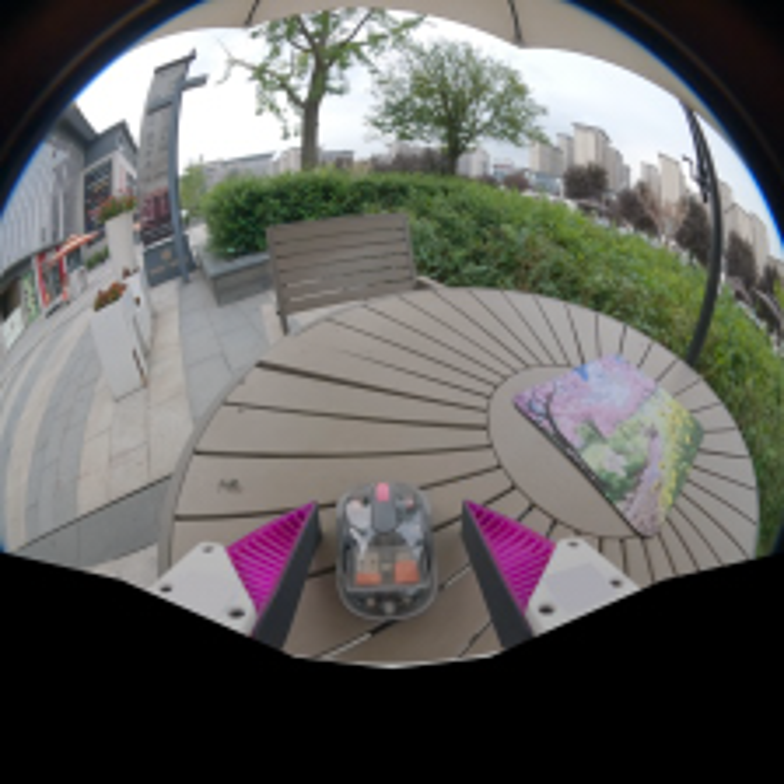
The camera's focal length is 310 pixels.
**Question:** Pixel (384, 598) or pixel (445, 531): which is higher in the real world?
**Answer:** pixel (384, 598)

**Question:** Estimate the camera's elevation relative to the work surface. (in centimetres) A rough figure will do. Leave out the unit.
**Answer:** 20

